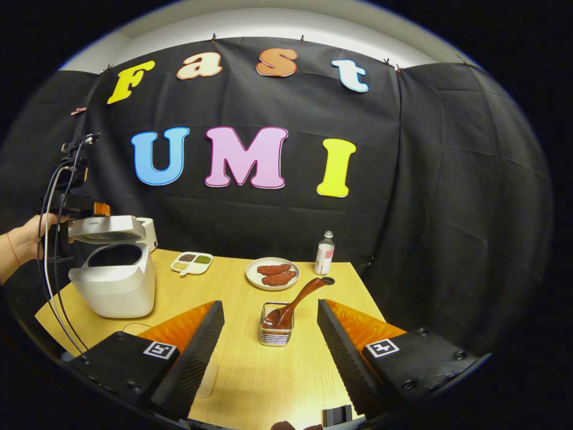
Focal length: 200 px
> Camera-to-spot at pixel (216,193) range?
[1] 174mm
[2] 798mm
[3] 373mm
2
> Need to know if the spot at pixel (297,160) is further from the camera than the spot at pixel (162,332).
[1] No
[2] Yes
2
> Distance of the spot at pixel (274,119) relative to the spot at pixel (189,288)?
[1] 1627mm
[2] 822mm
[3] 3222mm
2
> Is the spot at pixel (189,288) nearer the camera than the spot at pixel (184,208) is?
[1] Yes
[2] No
1
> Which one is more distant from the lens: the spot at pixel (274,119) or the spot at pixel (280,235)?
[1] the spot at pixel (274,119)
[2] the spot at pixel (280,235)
2
